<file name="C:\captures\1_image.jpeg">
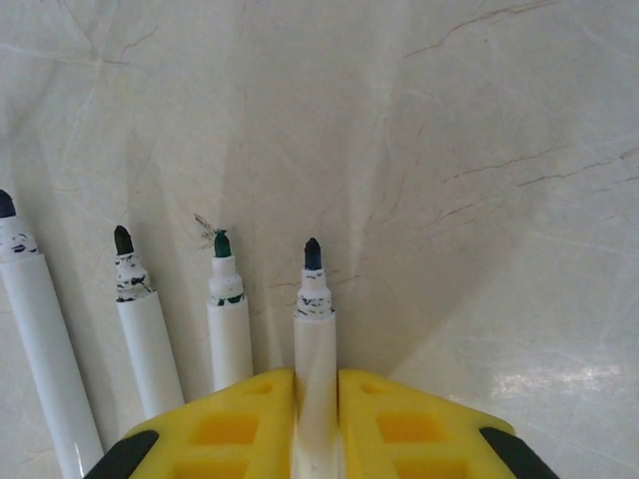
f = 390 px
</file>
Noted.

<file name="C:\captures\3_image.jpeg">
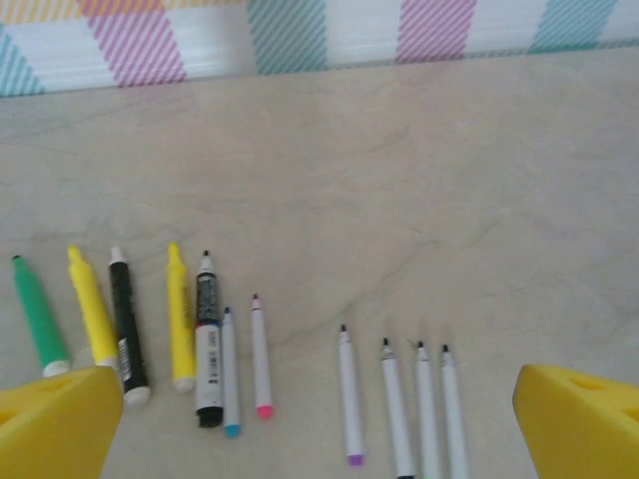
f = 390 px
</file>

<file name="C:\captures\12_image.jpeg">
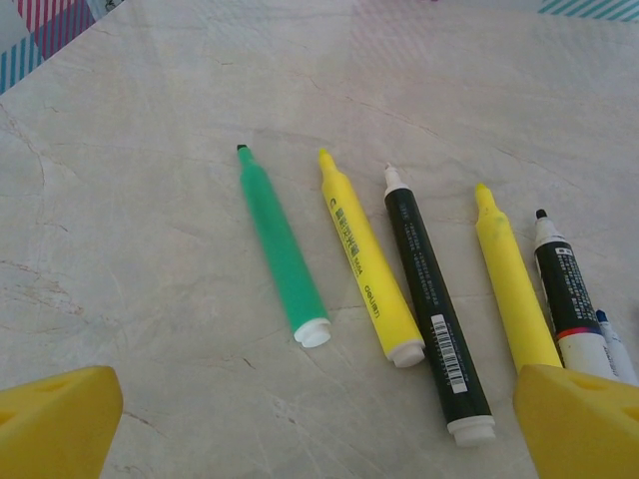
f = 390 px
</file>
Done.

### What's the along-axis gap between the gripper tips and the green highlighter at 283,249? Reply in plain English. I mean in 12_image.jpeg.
8.3 centimeters along the approach axis.

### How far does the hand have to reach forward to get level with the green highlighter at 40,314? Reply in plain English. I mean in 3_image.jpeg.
Around 16.2 centimeters forward.

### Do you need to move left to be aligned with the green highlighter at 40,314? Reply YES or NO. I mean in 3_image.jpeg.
YES

